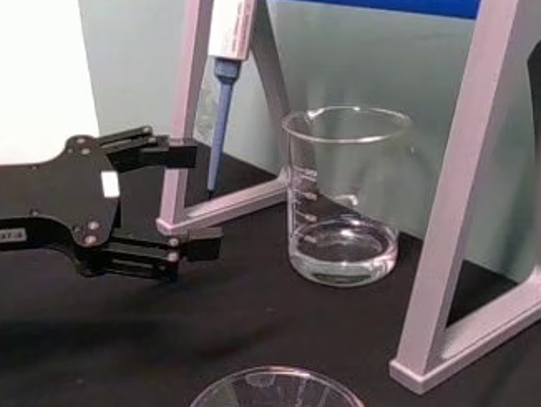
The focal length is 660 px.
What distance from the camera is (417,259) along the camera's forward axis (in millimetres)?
526

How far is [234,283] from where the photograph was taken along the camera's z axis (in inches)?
19.61

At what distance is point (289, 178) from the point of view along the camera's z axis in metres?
0.48

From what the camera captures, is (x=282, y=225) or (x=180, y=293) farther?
(x=282, y=225)

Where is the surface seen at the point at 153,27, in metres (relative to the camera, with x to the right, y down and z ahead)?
(-0.149, -0.222, 0.848)

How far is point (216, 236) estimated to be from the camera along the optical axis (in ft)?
1.11

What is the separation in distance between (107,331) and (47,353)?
0.04 m

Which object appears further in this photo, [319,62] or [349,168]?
[319,62]

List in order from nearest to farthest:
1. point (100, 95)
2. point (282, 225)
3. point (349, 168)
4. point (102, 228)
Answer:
point (102, 228)
point (349, 168)
point (282, 225)
point (100, 95)

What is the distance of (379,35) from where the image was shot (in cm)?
54.5

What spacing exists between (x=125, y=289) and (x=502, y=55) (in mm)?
307

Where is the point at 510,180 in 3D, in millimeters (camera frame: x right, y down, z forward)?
(172, -16, 478)

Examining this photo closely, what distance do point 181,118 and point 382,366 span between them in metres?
0.27

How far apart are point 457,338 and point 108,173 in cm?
23.1

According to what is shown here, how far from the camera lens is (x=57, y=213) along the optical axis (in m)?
0.33

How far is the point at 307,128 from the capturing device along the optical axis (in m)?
0.51

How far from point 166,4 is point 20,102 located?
1.134ft

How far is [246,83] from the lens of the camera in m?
0.70

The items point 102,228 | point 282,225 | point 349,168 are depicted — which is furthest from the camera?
point 282,225

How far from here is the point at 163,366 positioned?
0.40 metres

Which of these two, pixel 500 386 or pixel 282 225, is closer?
pixel 500 386

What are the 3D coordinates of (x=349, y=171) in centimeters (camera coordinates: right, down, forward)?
(5.4, -2.1, 45.6)

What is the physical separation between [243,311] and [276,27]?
1.000 ft
